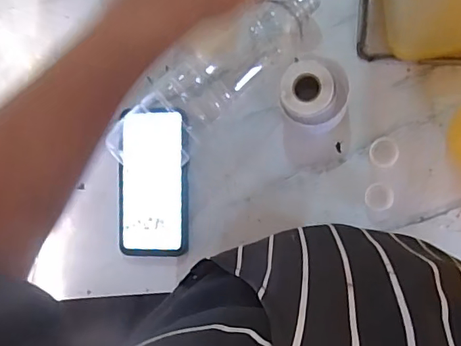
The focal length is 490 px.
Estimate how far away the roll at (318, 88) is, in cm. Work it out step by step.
Opposite edges: (279, 92), (348, 92)
Physical size ~ 7.2 cm
Apparent size = 348 - 279 = 69 px
Depth = focal length * physical size / apparent size = 490 * 7.2 / 69 = 51.1 cm
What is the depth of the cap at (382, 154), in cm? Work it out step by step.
Opposite edges: (384, 136), (384, 168)
Physical size ~ 3.4 cm
Apparent size = 168 - 136 = 32 px
Depth = focal length * physical size / apparent size = 490 * 3.4 / 32 = 52.1 cm
